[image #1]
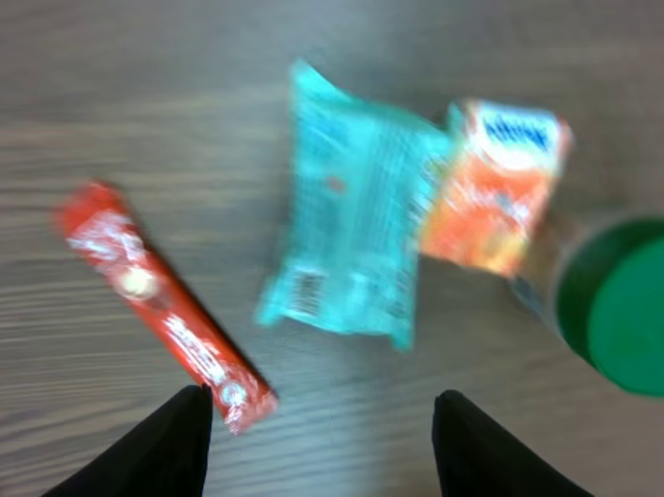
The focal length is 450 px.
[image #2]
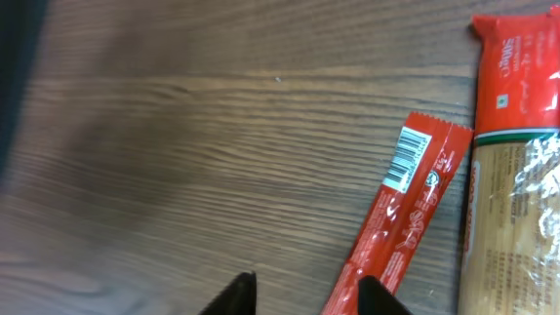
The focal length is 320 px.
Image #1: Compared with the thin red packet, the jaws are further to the right in the image.
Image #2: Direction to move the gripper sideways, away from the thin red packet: left.
